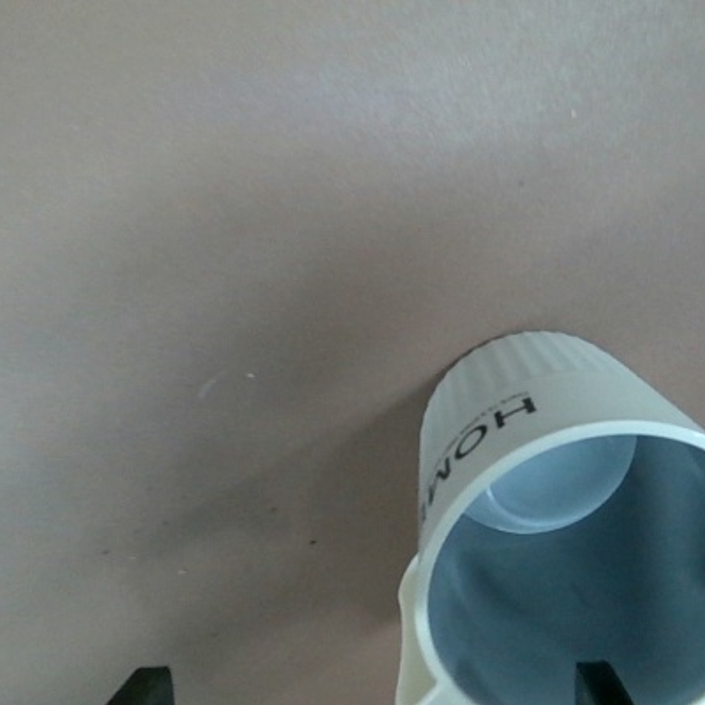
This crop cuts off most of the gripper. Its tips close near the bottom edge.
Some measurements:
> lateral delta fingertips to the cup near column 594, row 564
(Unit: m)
It's 0.066 meters to the right.
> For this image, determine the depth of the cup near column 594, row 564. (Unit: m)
0.215 meters.
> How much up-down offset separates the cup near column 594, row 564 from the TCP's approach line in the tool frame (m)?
Move 0.010 meters up.
